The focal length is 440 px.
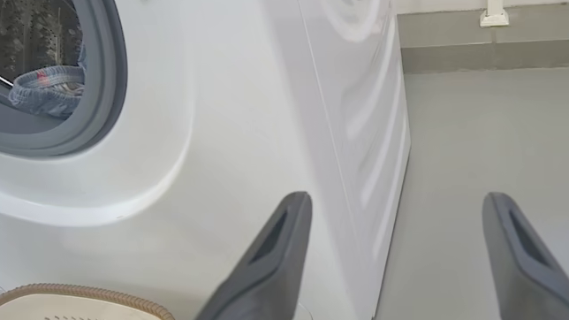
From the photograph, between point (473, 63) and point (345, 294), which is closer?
point (345, 294)

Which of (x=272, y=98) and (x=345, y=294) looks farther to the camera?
(x=345, y=294)

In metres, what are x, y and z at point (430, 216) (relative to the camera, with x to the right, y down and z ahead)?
(0.220, 0.087, 0.638)

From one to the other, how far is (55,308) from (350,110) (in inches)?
16.56

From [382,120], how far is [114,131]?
299 millimetres

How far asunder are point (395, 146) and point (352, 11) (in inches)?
10.41

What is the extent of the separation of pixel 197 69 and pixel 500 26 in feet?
2.842

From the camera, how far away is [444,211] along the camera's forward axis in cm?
63.4

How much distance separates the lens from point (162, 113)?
381mm

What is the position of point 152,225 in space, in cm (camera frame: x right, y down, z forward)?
(-12.3, 6.3, 45.7)

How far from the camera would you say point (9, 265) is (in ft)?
2.012

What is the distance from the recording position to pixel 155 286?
53.9 centimetres

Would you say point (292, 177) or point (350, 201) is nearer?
point (292, 177)

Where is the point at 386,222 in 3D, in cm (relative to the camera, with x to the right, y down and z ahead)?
(13.9, 8.7, 58.9)

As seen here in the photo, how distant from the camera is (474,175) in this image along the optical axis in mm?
675

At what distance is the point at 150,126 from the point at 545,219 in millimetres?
519

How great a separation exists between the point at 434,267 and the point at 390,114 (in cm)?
21.7

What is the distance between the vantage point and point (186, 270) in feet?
1.622

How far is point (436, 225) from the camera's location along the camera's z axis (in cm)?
62.1

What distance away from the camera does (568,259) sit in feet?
1.650

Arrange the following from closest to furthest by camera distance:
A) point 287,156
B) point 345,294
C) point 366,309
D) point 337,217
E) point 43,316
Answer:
point 287,156 < point 337,217 < point 345,294 < point 366,309 < point 43,316

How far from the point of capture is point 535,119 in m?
0.733

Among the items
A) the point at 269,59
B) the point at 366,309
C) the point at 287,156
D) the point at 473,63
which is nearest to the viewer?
the point at 269,59
